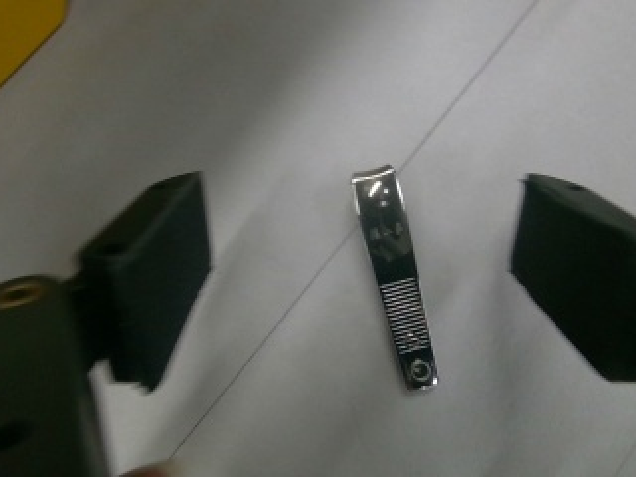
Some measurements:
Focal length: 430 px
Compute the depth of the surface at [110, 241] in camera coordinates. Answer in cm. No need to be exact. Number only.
8
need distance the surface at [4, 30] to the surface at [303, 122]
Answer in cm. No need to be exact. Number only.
8
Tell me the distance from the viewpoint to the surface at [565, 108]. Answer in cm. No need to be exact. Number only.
12
